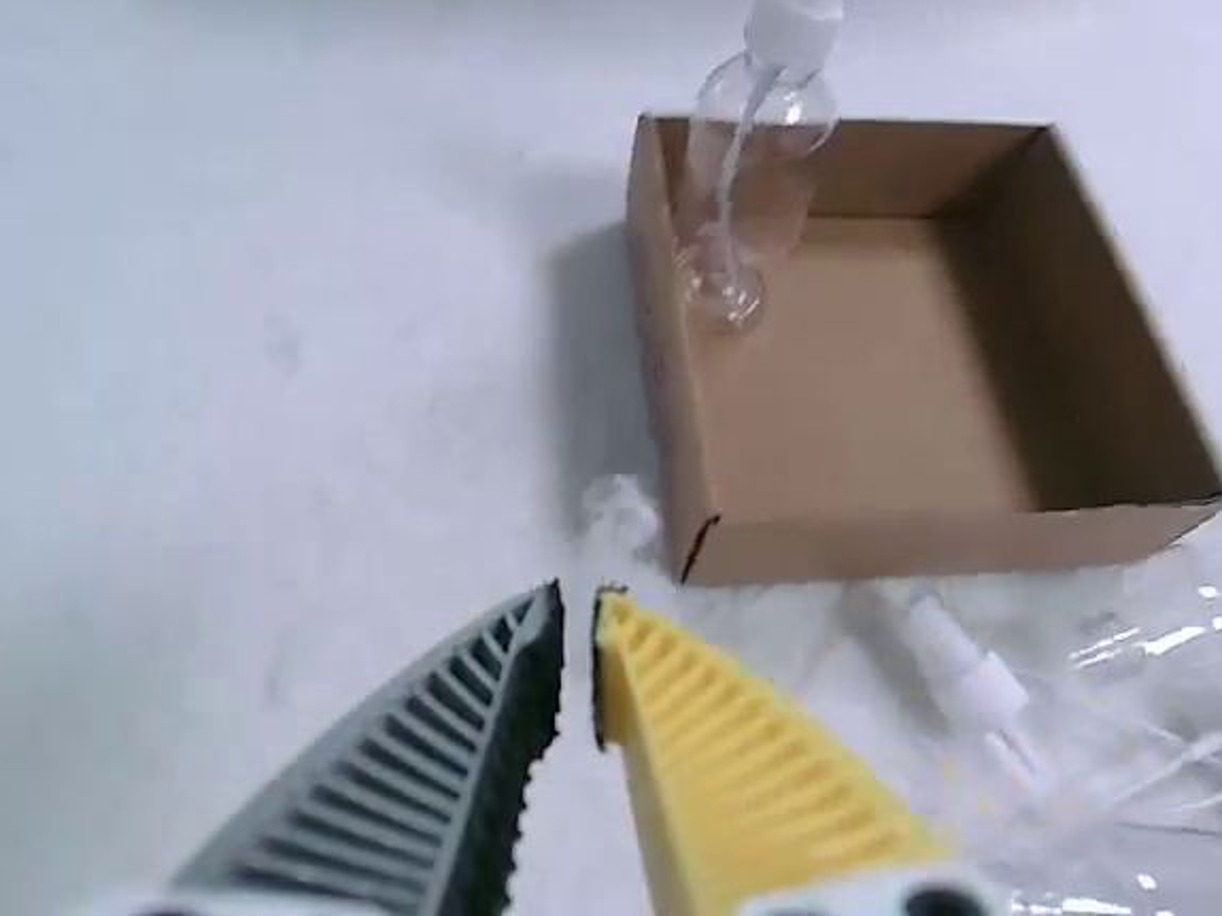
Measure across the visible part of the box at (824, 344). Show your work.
True size ≈ 15.7 cm
Opposite edges: (644, 354), (1154, 326)
Size in pixels = √((1154 - 644)² + (354 - 326)²) = 511 px
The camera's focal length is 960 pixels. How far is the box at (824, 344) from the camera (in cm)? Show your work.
Distance from the camera = focal length · true size / size in pixels = 960 · 15.7 / 511 = 29.5 cm
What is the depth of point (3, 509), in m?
0.28
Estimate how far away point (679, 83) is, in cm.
41.1
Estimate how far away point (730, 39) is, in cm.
43.0
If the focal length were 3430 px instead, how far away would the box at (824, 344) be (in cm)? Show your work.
Distance from the camera = focal length · true size / size in pixels = 3430 · 15.7 / 511 = 105.4 cm
